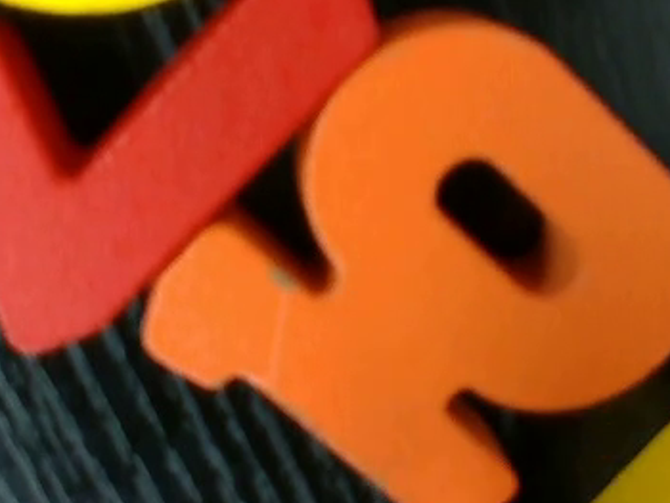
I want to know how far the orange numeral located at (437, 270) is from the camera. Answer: Approximately 10.1 cm.
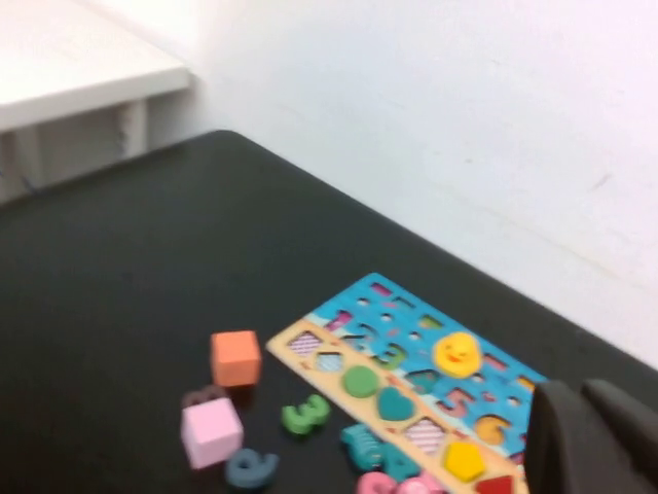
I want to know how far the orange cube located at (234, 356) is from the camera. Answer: Approximately 56.6 cm.
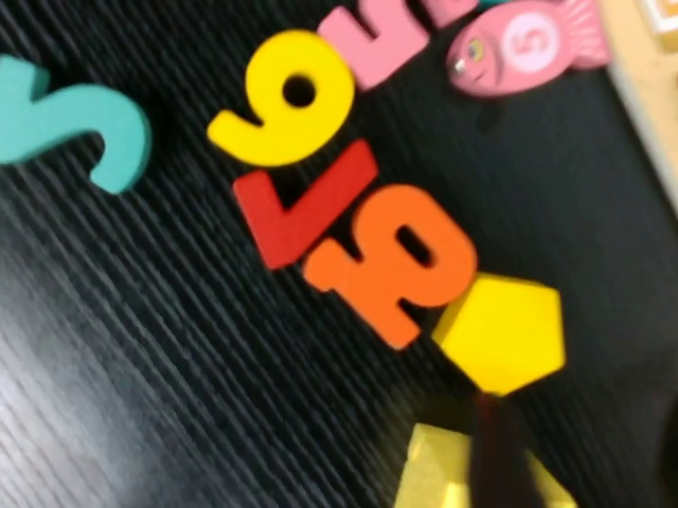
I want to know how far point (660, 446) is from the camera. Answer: Approximately 22.4 cm.
